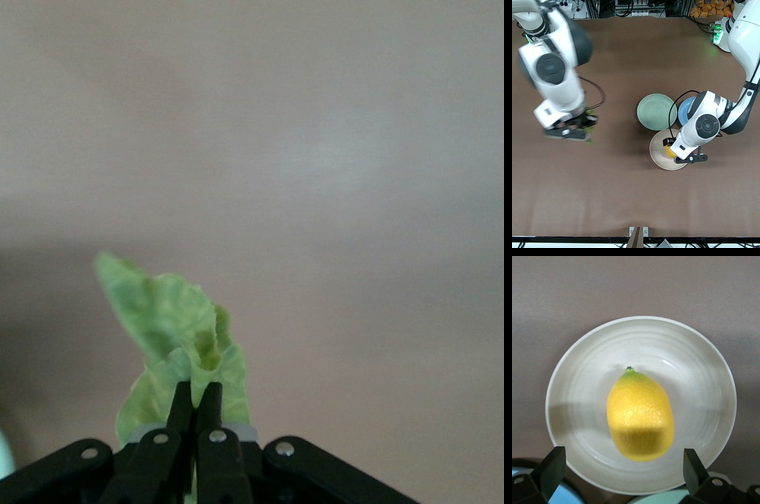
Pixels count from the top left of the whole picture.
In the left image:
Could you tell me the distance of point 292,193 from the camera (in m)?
0.45

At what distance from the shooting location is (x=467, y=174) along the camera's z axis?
1.555 feet

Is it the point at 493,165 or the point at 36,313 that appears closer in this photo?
the point at 36,313

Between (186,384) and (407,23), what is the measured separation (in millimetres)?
459

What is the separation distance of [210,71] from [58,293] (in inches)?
11.24

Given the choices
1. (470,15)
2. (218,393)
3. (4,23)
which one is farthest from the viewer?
(470,15)

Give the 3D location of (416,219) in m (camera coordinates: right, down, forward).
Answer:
(0.185, -0.036, 0.471)

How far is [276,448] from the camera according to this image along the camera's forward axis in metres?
0.11

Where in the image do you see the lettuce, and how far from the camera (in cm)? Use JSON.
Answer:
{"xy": [173, 333], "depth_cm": 15.4}

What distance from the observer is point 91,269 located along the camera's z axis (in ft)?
1.40

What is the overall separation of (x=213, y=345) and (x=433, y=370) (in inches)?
16.74

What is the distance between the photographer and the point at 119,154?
418 millimetres

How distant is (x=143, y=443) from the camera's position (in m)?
0.11

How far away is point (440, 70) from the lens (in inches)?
17.99

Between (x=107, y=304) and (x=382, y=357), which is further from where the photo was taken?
(x=382, y=357)

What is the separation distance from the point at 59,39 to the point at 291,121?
25.2cm

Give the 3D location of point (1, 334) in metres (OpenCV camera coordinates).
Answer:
(-0.270, 0.089, 0.419)

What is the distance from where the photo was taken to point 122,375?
0.44 meters
